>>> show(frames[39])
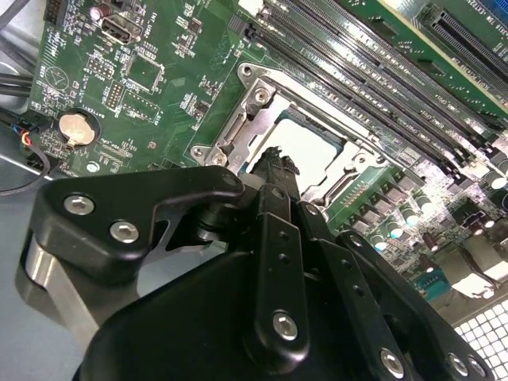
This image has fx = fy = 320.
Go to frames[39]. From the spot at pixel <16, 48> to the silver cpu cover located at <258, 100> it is 141 mm.
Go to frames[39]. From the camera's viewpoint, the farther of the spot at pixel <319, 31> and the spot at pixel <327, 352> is the spot at pixel <319, 31>.
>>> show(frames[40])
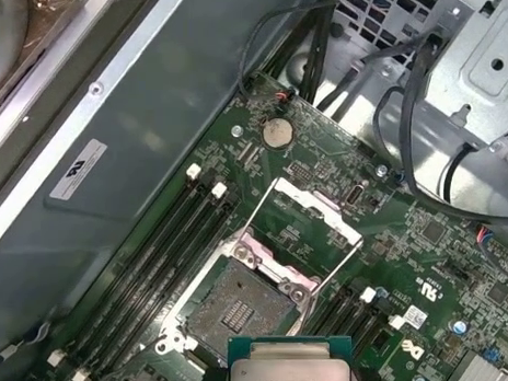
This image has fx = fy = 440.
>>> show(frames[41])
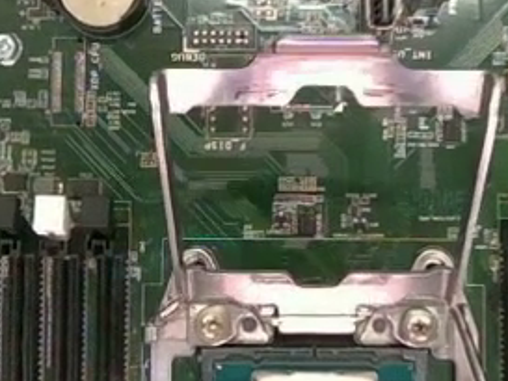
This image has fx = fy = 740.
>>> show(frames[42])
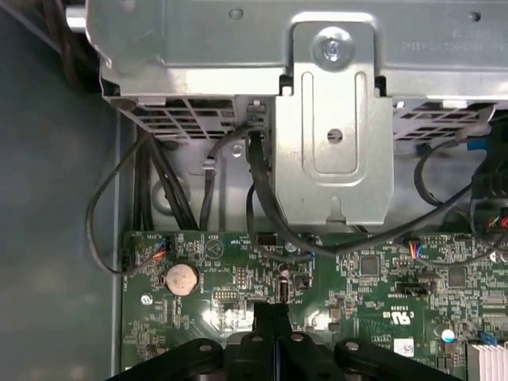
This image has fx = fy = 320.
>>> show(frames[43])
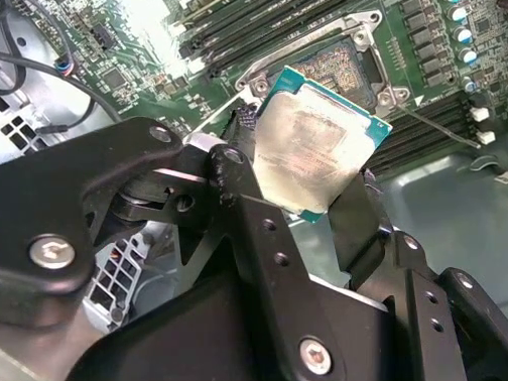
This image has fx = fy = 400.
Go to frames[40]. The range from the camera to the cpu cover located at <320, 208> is 289 mm.
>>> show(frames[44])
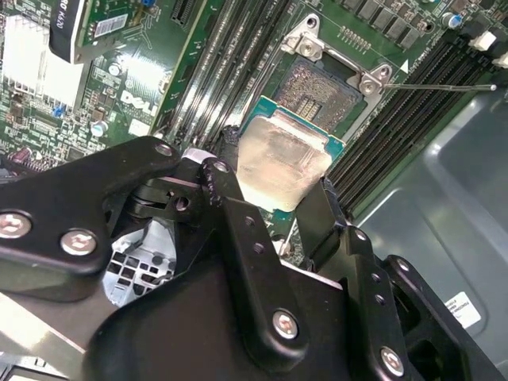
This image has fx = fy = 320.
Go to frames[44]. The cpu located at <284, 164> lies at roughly 144 mm from the camera.
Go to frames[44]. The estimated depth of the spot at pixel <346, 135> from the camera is 221 mm.
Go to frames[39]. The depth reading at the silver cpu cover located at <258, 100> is 163 mm.
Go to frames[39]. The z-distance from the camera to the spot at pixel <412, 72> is 157 mm.
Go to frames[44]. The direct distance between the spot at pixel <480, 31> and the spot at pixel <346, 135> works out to 91 mm.
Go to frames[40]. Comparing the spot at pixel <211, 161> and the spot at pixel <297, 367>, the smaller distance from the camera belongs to the spot at pixel <297, 367>.
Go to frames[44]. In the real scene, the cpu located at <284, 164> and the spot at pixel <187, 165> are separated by 48 mm, point to point.
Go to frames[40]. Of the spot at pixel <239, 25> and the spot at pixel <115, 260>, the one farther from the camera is the spot at pixel <115, 260>.
